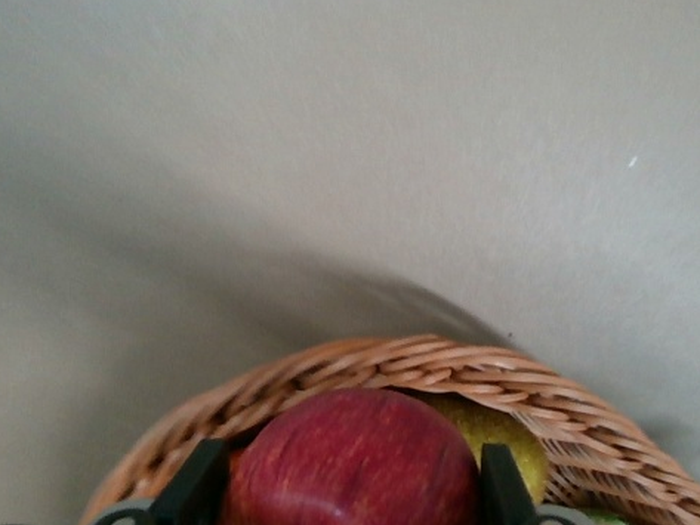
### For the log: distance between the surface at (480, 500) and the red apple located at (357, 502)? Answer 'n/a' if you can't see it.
~0.031m

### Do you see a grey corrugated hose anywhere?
No.

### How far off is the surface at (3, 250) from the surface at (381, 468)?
It's about 0.190m.

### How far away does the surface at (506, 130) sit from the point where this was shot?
It's roughly 0.235m from the lens.

